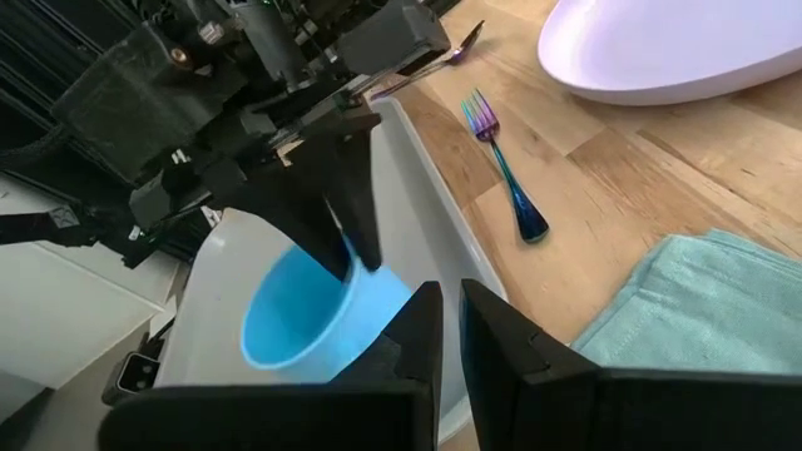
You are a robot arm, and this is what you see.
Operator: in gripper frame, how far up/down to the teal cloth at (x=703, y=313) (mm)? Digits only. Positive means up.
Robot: -45
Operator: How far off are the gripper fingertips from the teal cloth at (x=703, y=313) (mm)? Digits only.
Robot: 144
